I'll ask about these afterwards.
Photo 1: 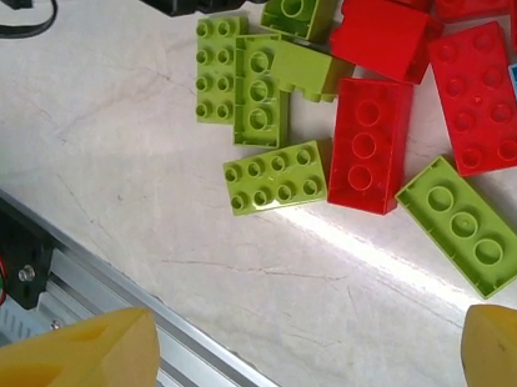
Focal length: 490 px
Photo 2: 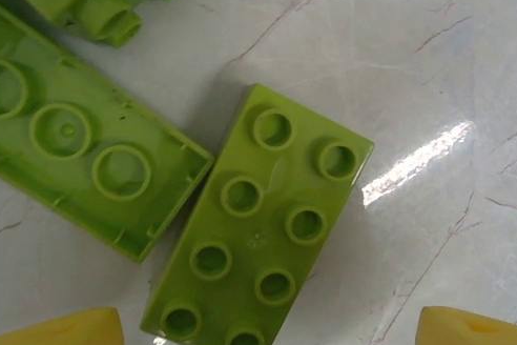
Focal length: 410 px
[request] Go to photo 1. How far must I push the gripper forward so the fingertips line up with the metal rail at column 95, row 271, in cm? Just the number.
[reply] 22.6
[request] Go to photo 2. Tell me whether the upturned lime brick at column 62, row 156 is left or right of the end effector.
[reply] left
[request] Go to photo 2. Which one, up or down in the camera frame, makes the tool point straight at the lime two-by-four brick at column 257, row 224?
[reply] up
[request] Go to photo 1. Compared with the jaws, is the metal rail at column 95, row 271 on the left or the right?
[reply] left
